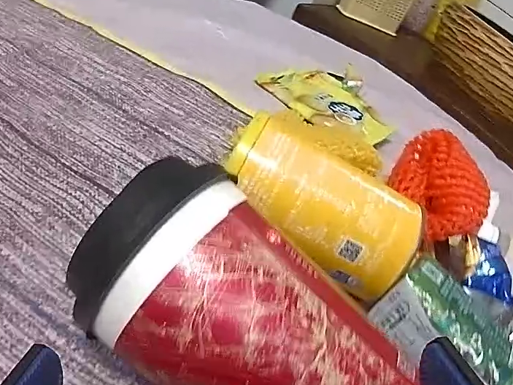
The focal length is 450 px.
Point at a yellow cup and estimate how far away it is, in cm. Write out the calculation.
Pixel: (347, 220)
Edges: (237, 141), (407, 266)
Apparent size = sqrt((407 - 237)**2 + (266 - 141)**2) = 211 px
Real size ~ 11.2 cm
Depth = focal length * real size / apparent size = 450 * 11.2 / 211 = 23.9 cm
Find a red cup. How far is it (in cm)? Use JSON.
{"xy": [181, 280], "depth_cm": 14.0}
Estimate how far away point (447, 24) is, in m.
0.71
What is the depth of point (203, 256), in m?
0.14
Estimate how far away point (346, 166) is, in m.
0.24
